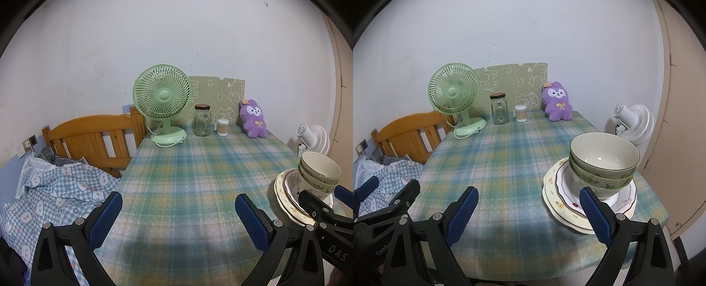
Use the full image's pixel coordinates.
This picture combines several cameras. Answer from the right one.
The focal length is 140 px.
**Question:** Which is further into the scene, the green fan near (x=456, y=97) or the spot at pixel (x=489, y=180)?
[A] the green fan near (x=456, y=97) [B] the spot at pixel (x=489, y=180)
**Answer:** [A] the green fan near (x=456, y=97)

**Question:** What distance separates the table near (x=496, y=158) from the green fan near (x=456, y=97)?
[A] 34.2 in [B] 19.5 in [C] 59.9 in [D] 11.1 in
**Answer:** [D] 11.1 in

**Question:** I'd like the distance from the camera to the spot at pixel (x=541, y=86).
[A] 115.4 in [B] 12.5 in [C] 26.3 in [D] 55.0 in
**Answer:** [C] 26.3 in

